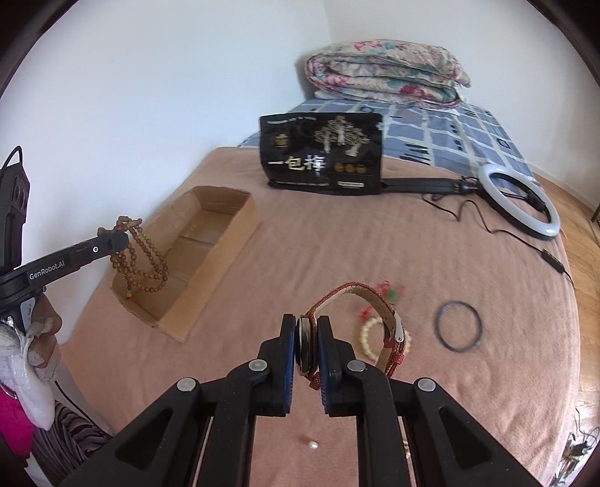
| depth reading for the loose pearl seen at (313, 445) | 18.7 cm. |
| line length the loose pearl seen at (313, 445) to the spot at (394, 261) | 26.2 cm. |
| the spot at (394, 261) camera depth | 31.3 cm. |
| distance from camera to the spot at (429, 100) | 71.6 cm. |
